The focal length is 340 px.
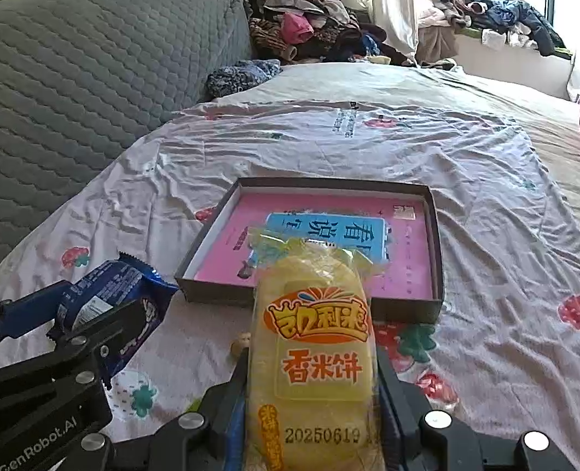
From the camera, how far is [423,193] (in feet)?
1.55

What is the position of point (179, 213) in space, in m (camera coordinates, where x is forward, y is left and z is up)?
(0.534, 0.182, 0.038)

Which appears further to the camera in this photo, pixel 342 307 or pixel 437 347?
pixel 437 347

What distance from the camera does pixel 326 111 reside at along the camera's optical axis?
83.1 centimetres

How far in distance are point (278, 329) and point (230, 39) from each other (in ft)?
5.25

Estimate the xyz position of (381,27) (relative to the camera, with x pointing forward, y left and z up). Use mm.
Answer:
(1974, -603, 1489)

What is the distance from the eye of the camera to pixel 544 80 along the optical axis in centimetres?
196.1

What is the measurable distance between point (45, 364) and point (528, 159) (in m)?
0.78

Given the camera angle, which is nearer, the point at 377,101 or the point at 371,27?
the point at 377,101

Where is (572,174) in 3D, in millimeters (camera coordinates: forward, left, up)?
(539, -615, 156)

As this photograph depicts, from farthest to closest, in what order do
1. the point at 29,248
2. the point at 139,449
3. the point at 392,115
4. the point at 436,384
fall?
the point at 392,115, the point at 29,248, the point at 436,384, the point at 139,449

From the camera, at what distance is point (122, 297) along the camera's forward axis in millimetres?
154

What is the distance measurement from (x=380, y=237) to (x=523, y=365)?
242mm

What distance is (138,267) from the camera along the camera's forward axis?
17.7 centimetres

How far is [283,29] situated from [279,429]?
1868 millimetres

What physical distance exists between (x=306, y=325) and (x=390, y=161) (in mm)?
533

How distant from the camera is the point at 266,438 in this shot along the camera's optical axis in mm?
77

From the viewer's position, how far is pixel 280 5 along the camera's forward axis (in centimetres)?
162.3

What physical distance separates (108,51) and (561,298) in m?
1.15

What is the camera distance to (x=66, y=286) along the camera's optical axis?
6.60 inches

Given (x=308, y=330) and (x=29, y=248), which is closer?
(x=308, y=330)

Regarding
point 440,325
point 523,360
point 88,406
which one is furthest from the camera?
point 440,325

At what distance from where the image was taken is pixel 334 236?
17.40 inches
